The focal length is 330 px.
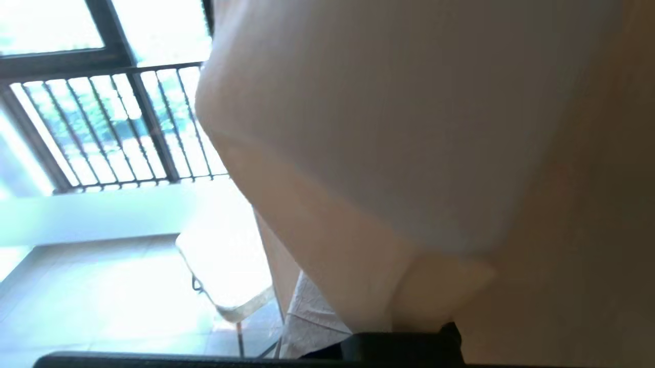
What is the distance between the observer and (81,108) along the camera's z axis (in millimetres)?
1726

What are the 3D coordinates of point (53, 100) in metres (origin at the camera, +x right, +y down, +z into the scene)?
(-1.452, -0.476, 1.699)

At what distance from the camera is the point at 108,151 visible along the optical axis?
6.170ft

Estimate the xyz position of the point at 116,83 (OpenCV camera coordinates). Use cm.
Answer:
(-110.3, -54.9, 166.3)

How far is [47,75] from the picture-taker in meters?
1.658

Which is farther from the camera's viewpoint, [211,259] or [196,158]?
[196,158]

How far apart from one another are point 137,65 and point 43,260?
1306mm

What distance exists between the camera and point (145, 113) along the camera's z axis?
5.755 feet

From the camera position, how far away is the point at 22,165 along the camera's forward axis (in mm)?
1826

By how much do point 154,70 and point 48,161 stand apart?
907 mm

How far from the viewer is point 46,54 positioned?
1.606m

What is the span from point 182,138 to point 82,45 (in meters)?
0.623

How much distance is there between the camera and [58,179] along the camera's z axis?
196.6 cm

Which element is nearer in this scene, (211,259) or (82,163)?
(211,259)

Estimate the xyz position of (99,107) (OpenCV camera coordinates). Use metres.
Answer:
(-1.239, -0.445, 1.731)

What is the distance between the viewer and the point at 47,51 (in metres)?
1.605

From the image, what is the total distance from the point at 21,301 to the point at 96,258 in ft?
1.208

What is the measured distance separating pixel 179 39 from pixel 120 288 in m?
1.310

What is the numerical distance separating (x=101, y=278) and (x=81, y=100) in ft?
3.135

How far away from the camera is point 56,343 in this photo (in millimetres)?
1543
